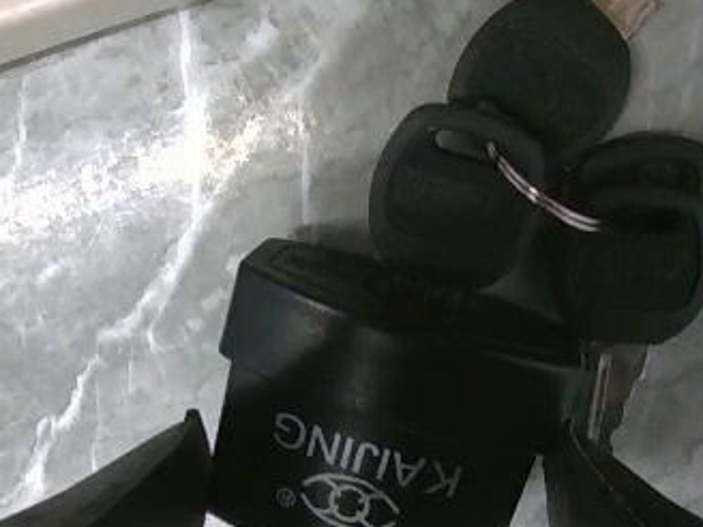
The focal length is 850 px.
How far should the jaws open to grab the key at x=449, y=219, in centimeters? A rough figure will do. Around 3 cm across.
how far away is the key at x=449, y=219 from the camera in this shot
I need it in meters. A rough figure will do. Around 0.13 m.
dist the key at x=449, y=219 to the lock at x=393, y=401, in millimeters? They're about 29 mm apart.
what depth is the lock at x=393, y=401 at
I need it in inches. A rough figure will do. Somewhere near 5 in.
